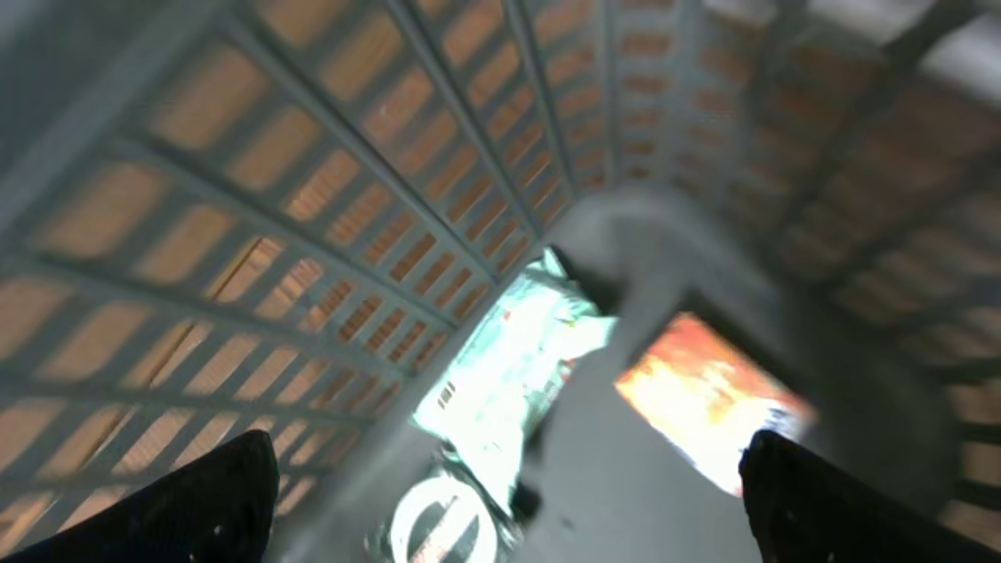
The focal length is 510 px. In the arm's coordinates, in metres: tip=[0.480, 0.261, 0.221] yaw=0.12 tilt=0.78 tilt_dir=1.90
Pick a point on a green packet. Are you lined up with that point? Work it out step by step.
Green packet: at (488, 401)
Going straight down, the gripper lands at: (574, 448)
Offset right in the picture ≈ -0.041 m
Offset up in the picture ≈ 0.023 m
Picture right, in the arm's axes = (cos(yaw), sin(yaw)) = (cos(0.12), sin(0.12)) = (0.993, 0.120)
Picture up, in the arm's axes = (-sin(yaw), cos(yaw)) = (-0.120, 0.993)
Move = offset right × picture right + offset up × picture up = -0.041 × (0.993, 0.120) + 0.023 × (-0.120, 0.993) = (-0.043, 0.018) m
Target = tip + move = (0.480, 0.261) + (-0.043, 0.018) = (0.437, 0.279) m
Length of the move = √((-0.043)² + 0.018²) = 0.047 m
Lined up (within 0.02 m)? 0.047 ≥ 0.02, so no
